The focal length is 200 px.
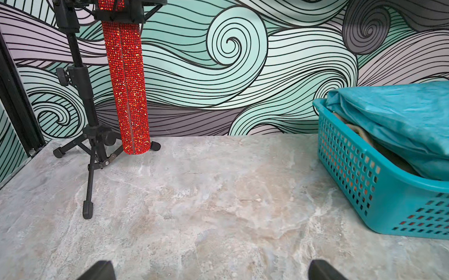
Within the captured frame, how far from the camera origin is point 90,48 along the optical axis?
417 millimetres

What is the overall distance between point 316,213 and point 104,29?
35.8 centimetres

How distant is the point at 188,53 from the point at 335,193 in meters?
0.390

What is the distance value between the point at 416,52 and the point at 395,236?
19.82 inches

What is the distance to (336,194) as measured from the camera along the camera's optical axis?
1.112ft

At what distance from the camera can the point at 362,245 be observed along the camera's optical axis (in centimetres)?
25.9

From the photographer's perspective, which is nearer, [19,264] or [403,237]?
[19,264]

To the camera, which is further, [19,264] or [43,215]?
[43,215]

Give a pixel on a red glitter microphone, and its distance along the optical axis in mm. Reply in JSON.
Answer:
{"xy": [127, 91], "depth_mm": 257}

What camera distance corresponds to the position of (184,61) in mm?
461

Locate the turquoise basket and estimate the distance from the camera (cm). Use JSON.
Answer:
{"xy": [363, 178], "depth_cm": 28.4}

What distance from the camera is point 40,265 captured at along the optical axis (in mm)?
197

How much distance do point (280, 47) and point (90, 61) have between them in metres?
0.425

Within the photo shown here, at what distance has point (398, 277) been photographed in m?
0.227

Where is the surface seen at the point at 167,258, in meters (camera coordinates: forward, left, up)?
(0.218, 0.066, -0.127)

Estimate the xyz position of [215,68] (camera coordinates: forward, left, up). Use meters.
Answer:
(0.480, 0.023, 0.155)

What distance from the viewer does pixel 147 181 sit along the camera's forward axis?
328 millimetres

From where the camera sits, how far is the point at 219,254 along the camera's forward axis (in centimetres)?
22.9

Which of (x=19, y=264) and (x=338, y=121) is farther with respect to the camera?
(x=338, y=121)
